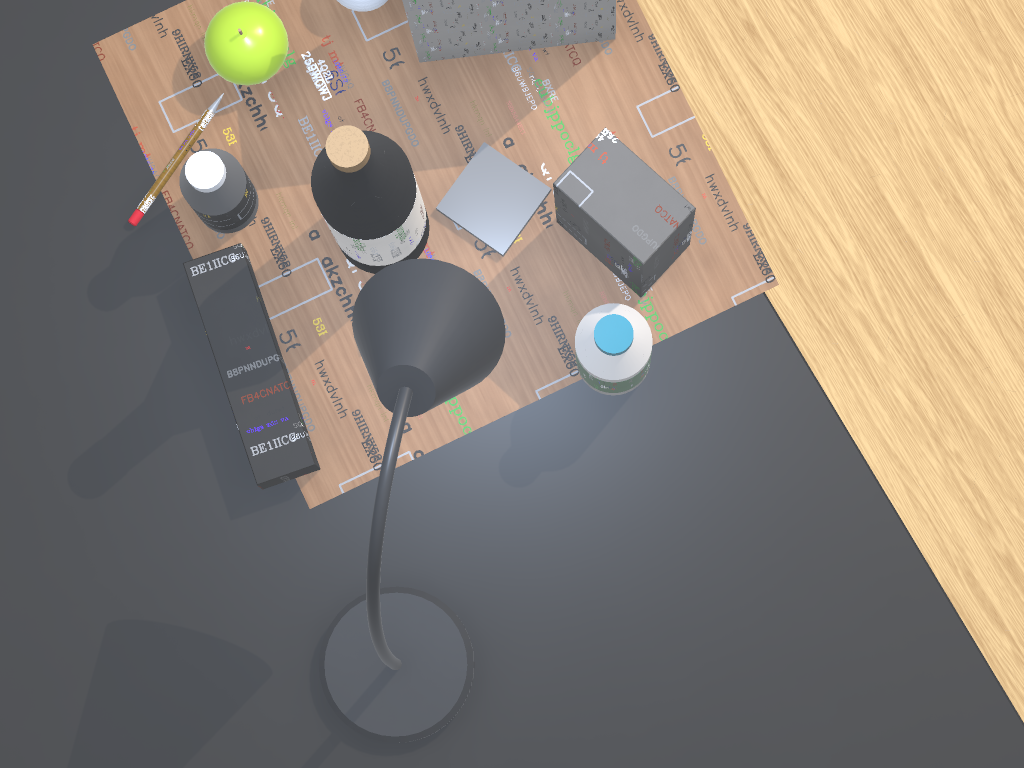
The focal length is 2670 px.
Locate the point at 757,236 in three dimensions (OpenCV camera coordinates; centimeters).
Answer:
(26.9, -16.1, 292.6)

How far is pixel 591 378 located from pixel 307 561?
27.3cm

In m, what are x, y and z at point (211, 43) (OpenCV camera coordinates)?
(-0.240, -0.272, 2.137)

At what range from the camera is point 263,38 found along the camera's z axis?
83.85 inches

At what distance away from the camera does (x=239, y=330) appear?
212.1 cm

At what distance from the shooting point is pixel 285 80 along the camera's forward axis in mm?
2184

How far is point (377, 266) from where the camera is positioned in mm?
2124

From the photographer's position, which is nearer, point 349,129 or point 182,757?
point 349,129

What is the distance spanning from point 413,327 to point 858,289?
1204 millimetres

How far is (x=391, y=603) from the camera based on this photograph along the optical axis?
2.107 metres

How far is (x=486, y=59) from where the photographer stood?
7.155 feet

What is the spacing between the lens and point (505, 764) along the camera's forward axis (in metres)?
2.105

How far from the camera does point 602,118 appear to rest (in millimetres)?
2171

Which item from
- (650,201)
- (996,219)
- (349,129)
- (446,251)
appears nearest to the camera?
(349,129)

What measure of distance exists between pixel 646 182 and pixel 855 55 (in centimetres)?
100.5

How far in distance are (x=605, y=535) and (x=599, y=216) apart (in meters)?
0.275

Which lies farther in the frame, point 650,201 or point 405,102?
point 405,102

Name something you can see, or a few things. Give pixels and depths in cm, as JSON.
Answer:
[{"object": "bottle", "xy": [613, 349], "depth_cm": 201.3}]
